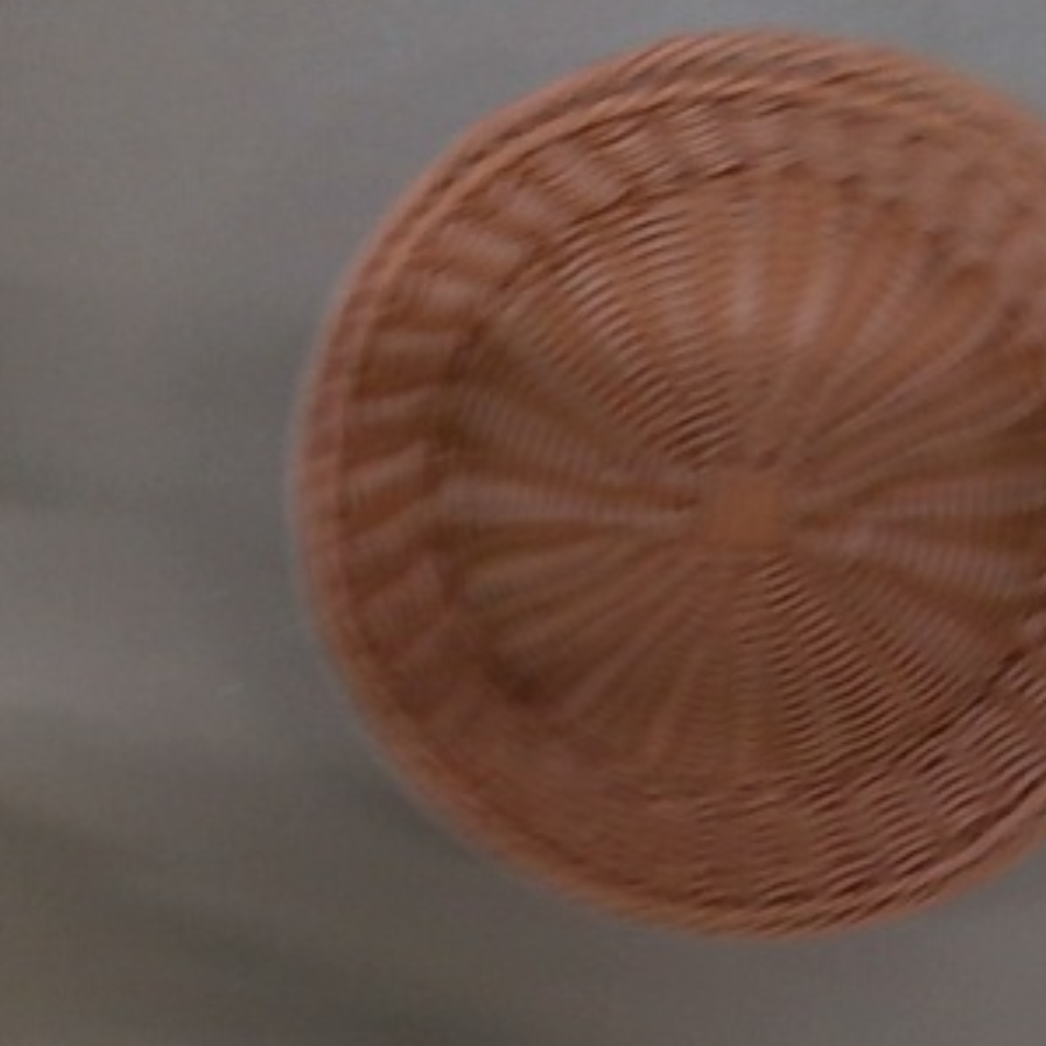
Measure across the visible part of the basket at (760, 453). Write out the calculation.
True size ~ 28.9 cm
Edges: (560, 82), (960, 883)
Size in the image = sqrt((960 - 560)**2 + (883 - 82)**2) = 895 px
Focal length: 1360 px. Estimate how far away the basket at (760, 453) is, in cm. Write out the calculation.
Distance = focal length * true size / size in the image = 1360 * 28.9 / 895 = 43.9 cm
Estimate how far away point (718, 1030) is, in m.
0.572
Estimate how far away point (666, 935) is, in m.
0.557
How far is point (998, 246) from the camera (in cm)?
42.5
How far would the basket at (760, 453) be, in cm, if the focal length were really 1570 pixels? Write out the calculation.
Distance = focal length * true size / size in the image = 1570 * 28.9 / 895 = 50.7 cm
